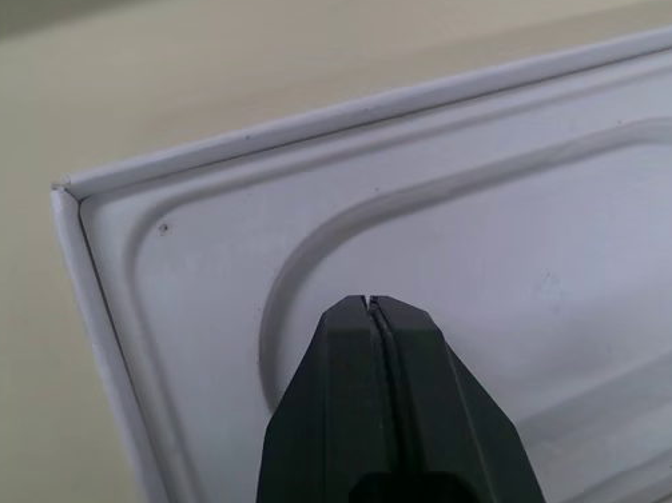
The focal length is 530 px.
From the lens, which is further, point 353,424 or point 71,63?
point 71,63

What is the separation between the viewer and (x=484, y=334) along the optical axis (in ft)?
0.36

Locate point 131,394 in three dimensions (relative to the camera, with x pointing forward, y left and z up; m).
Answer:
(0.086, 0.034, -0.024)

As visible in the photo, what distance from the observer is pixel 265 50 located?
0.11 meters

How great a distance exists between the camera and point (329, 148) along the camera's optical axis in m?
0.11

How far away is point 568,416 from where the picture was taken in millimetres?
104

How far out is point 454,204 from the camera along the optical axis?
11.5 cm

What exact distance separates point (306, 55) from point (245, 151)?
0.085 feet

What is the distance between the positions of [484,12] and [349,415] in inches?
4.04

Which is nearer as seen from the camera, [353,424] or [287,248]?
[353,424]

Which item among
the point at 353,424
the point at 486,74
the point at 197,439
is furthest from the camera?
the point at 486,74

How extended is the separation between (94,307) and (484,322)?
76 mm

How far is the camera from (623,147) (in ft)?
0.42

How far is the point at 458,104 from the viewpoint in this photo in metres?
0.12

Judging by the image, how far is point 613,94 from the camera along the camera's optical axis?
129mm

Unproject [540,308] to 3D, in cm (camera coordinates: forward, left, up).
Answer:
(11.3, -4.4, -1.2)

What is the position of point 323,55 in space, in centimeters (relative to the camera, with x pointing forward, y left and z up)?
(11.4, 0.3, 4.2)

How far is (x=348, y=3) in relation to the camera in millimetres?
122

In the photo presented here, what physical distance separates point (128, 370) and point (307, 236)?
0.137ft

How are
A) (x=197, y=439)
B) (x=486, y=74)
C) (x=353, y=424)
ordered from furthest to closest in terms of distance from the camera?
1. (x=486, y=74)
2. (x=197, y=439)
3. (x=353, y=424)

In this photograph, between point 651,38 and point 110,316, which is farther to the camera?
point 651,38

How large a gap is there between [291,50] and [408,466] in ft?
0.29

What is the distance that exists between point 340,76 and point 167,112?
36 millimetres
